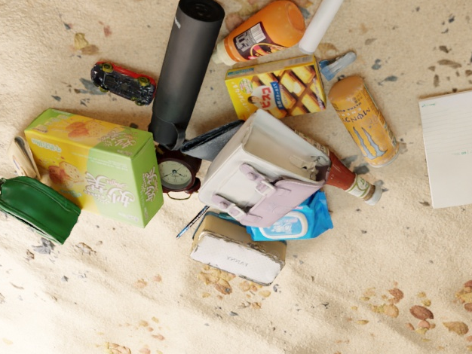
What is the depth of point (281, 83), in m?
1.040
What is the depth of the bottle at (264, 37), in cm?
99.2
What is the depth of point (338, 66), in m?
1.007
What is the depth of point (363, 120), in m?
1.028
